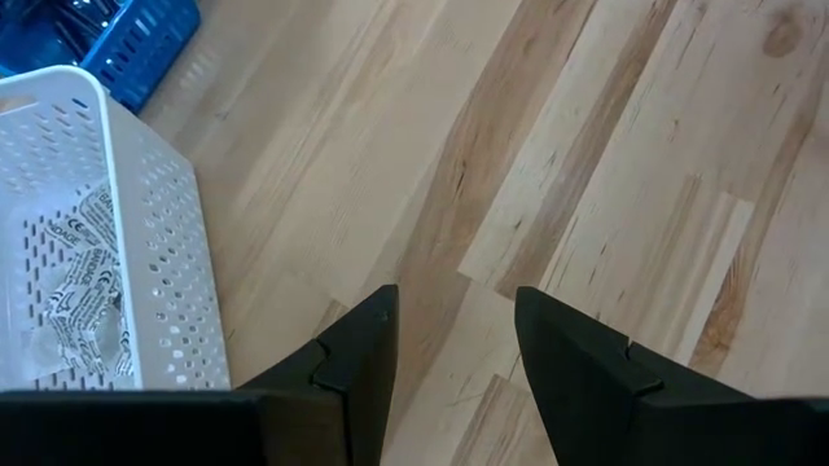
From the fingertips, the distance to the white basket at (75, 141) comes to 24.0 centimetres.
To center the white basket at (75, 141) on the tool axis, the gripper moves 19.7 centimetres to the left and 2.7 centimetres up.
